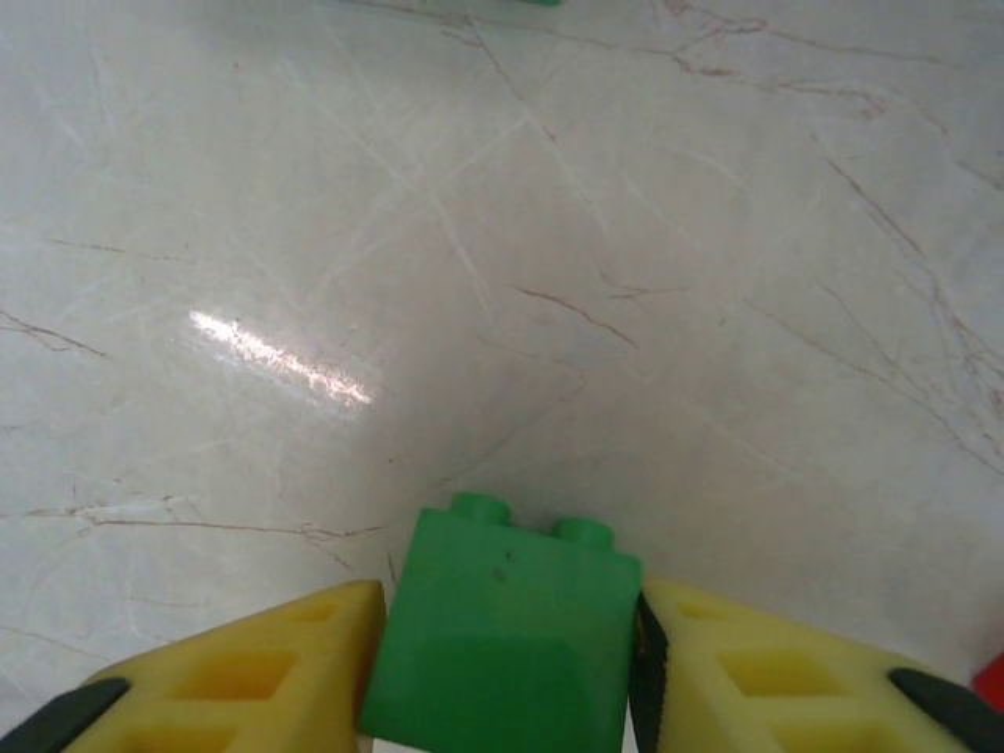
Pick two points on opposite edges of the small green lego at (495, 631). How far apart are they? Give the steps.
Actual size ≈ 3.1 cm
Edges: (392, 608), (629, 662)
Apparent size = √((629 − 392)² + (662 − 608)²) = 243 px
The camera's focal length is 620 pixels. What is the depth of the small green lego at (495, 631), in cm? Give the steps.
Distance = focal length × actual size / apparent size = 620 × 3.1 / 243 = 7.9 cm
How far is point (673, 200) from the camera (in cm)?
8.2
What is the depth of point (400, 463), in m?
0.098
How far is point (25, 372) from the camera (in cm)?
10.2
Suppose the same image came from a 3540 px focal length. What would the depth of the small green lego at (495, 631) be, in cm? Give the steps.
Distance = focal length × actual size / apparent size = 3540 × 3.1 / 243 = 45.2 cm
